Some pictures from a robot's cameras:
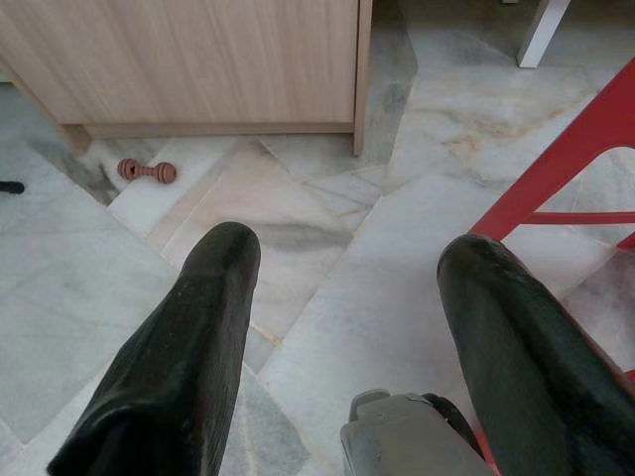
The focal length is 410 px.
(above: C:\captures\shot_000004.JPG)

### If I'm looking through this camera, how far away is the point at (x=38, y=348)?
Roughly 65.1 cm from the viewpoint.

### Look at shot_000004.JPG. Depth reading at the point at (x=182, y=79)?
66.2 cm.

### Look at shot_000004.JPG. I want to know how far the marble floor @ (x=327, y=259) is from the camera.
Looks like 70.2 cm.

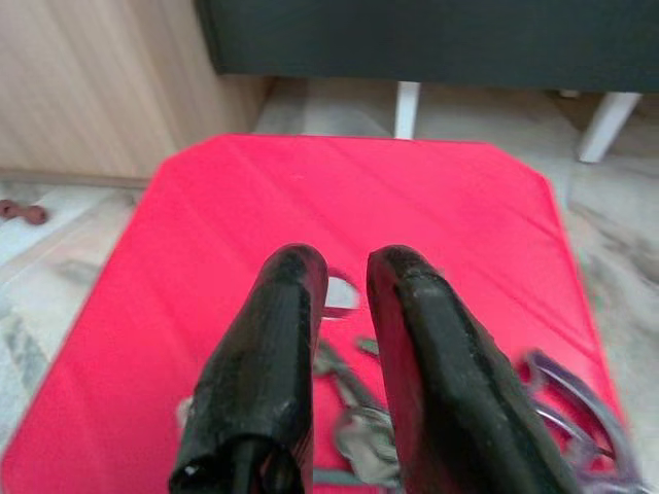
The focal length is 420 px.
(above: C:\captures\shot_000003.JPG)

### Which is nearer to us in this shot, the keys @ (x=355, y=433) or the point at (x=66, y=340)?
The keys @ (x=355, y=433).

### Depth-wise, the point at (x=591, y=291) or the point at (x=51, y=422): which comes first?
the point at (x=51, y=422)

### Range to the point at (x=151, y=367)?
I'd estimate 20.5 cm.

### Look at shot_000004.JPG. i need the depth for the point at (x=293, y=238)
I'd say 72.6 cm.

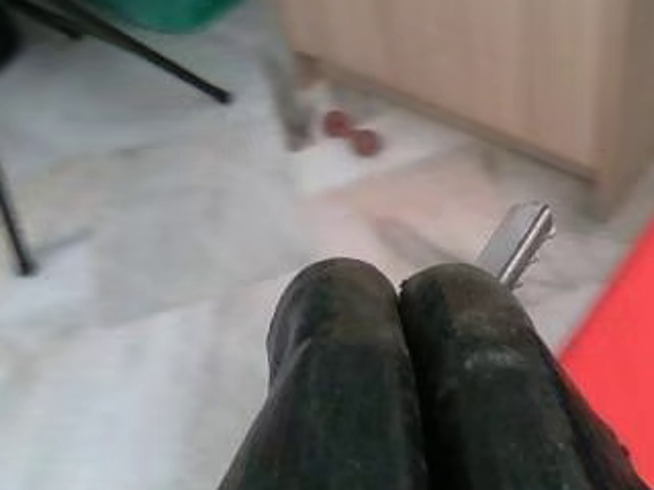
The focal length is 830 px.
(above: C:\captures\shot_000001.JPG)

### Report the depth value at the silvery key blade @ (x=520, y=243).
Depth: 11.3 cm.

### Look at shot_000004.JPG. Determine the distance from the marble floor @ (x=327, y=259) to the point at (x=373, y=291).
My estimate is 9.6 cm.

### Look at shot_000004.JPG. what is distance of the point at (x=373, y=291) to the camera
Roughly 67.1 cm.

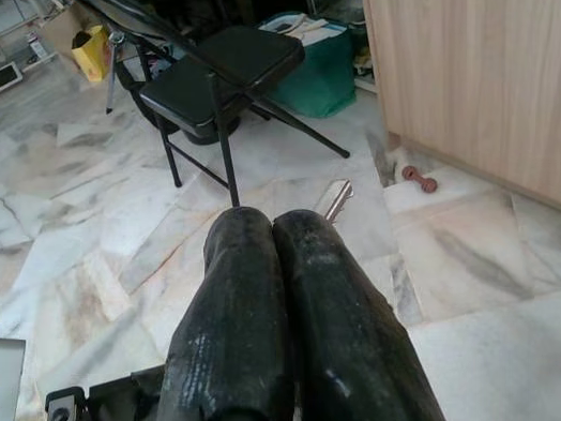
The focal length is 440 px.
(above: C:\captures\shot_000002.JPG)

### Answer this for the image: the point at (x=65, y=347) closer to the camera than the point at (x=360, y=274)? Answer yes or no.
no

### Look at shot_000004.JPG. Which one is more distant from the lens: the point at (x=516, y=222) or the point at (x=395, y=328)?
The point at (x=395, y=328), by depth.

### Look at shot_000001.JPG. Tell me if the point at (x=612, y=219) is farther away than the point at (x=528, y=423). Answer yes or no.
yes

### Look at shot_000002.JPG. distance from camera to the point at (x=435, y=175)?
Roughly 125.6 cm.

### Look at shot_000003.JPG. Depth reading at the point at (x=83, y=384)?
Estimated at 20.2 cm.

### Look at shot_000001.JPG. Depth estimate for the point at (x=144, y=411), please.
Depth: 106.4 cm.

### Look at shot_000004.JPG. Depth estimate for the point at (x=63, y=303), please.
Roughly 68.5 cm from the viewpoint.

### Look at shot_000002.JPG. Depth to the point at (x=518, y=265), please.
Its depth is about 100.9 cm.

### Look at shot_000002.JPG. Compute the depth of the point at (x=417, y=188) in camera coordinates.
It's roughly 124.6 cm from the lens.

